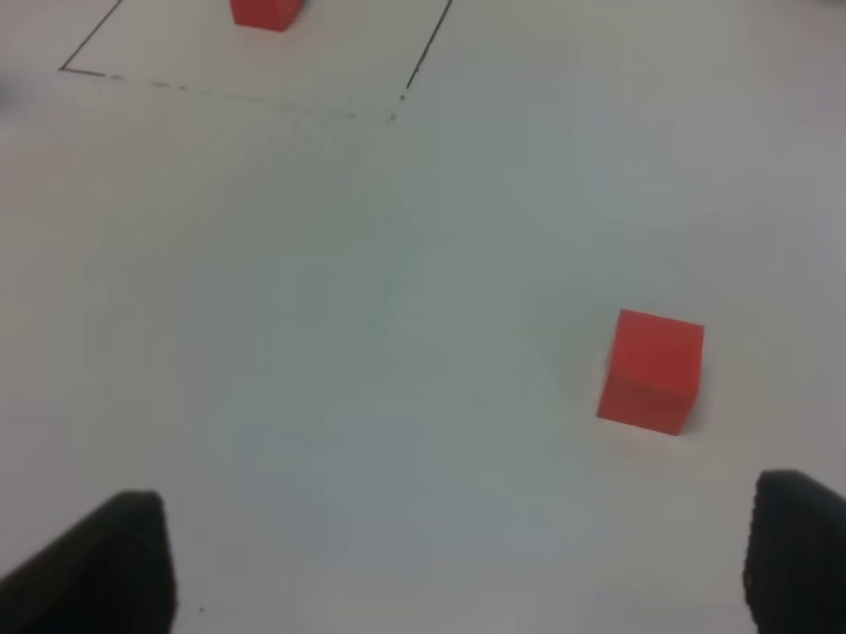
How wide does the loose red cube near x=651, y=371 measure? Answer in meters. 0.041
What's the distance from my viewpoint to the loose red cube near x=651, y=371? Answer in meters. 0.376
